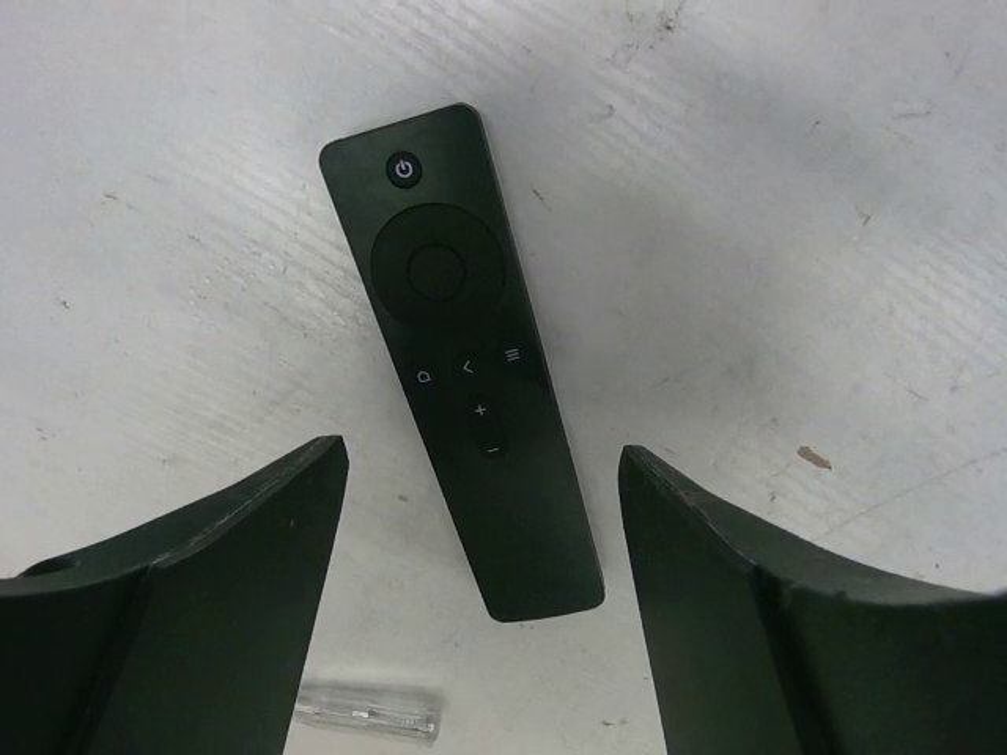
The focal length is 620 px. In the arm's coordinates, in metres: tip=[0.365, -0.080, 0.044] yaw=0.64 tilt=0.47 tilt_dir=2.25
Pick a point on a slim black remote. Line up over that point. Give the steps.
Slim black remote: pixel (414, 189)
Where the gripper would land: (483, 421)
Error right in the picture ≈ -0.015 m
Error up in the picture ≈ 0.060 m
Picture right, in the arm's axes = (cos(yaw), sin(yaw)) = (cos(0.64), sin(0.64)) = (0.802, 0.597)
Picture up, in the arm's axes = (-sin(yaw), cos(yaw)) = (-0.597, 0.802)
Move = error right × picture right + error up × picture up = -0.015 × (0.802, 0.597) + 0.060 × (-0.597, 0.802) = (-0.048, 0.039) m
Target = tip + move = (0.365, -0.080) + (-0.048, 0.039) = (0.317, -0.041) m
Length of the move = √((-0.048)² + 0.039²) = 0.062 m
Lined up already (within 0.02 m)? 0.062 ≥ 0.02, so no
